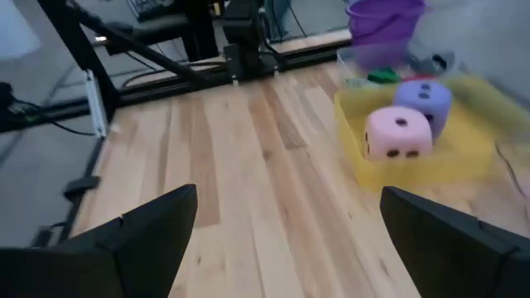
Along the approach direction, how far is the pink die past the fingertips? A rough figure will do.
25 centimetres
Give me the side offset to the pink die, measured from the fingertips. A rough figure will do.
right 17 centimetres
